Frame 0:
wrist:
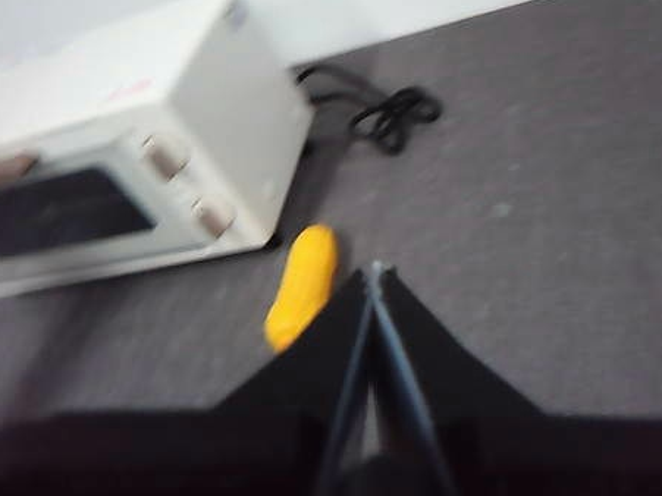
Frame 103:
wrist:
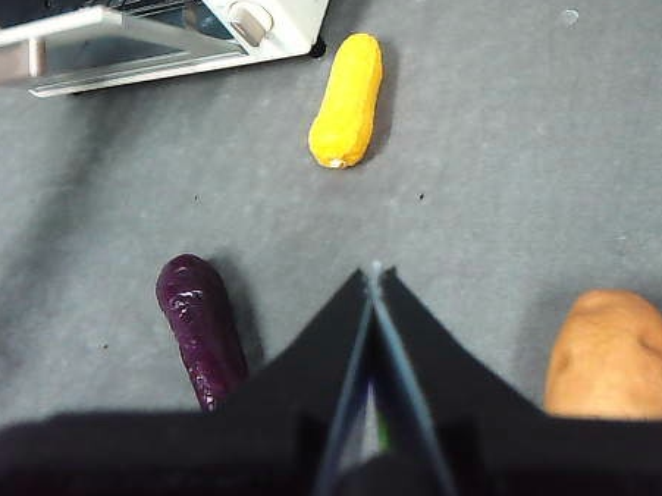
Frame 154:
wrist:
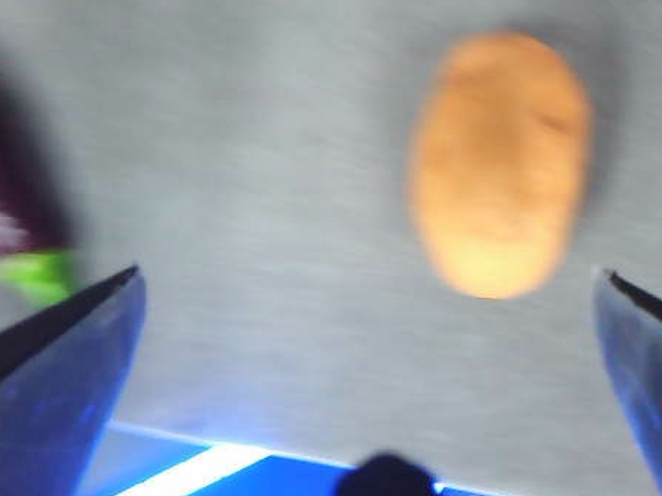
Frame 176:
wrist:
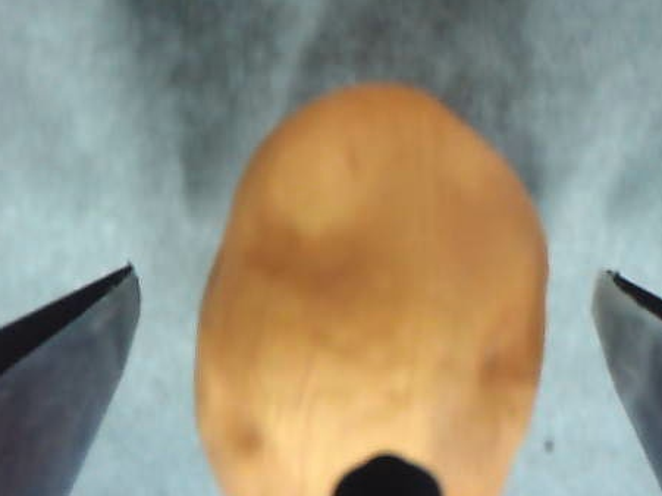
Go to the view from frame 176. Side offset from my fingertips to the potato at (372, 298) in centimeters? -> Left 0.1cm
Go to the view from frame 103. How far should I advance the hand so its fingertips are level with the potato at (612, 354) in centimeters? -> ~13.6cm
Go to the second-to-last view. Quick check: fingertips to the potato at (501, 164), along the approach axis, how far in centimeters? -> ~8.5cm
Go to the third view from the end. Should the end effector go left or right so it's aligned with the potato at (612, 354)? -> Right
